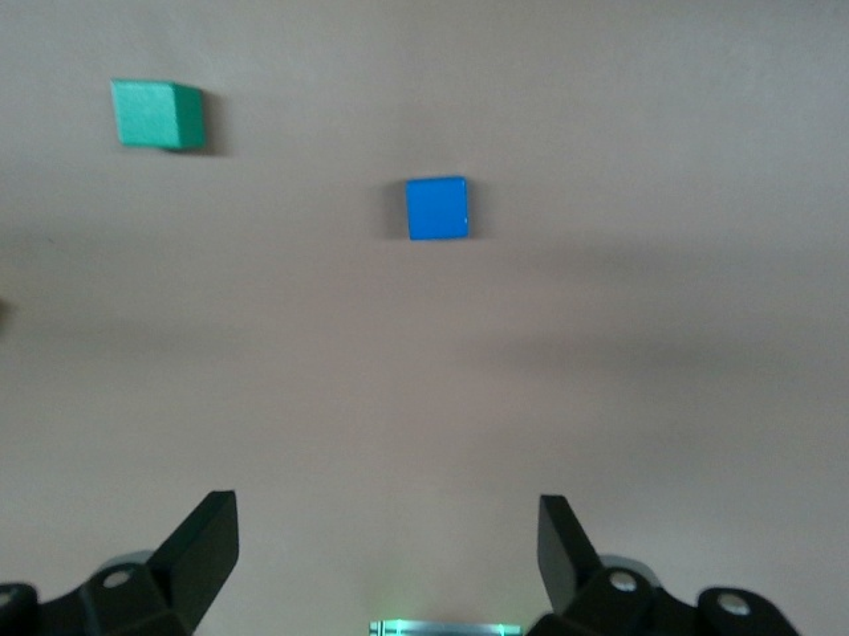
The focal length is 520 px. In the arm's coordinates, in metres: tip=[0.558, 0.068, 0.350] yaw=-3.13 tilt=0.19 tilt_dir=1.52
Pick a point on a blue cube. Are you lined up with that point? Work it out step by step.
Blue cube: at (438, 202)
Spot straight below the gripper: (417, 274)
Offset right in the picture ≈ 0.020 m
Offset up in the picture ≈ 0.072 m
Picture right, in the arm's axes = (cos(yaw), sin(yaw)) = (cos(-3.13), sin(-3.13)) = (-1.000, -0.012)
Picture up, in the arm's axes = (-sin(yaw), cos(yaw)) = (0.012, -1.000)
Move = offset right · picture right + offset up · picture up = 0.020 · (-1.000, -0.012) + 0.072 · (0.012, -1.000) = (-0.019, -0.072) m
Target = tip + move = (0.558, 0.068) + (-0.019, -0.072) = (0.539, -0.004) m
Length of the move = √((-0.019)² + (-0.072)²) = 0.074 m
Lined up (within 0.02 m)? 0.074 ≥ 0.02, so no
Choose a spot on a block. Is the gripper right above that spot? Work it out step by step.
Block: at (157, 113)
Spot straight below the gripper: (417, 274)
Offset right in the picture ≈ -0.202 m
Offset up in the picture ≈ 0.143 m
Picture right, in the arm's axes = (cos(yaw), sin(yaw)) = (cos(-3.13), sin(-3.13)) = (-1.000, -0.012)
Picture up, in the arm's axes = (-sin(yaw), cos(yaw)) = (0.012, -1.000)
Move = offset right · picture right + offset up · picture up = -0.202 · (-1.000, -0.012) + 0.143 · (0.012, -1.000) = (0.204, -0.141) m
Target = tip + move = (0.558, 0.068) + (0.204, -0.141) = (0.762, -0.073) m
Length of the move = √(0.204² + (-0.141)²) = 0.248 m
Lined up (within 0.02 m)? 0.248 ≥ 0.02, so no
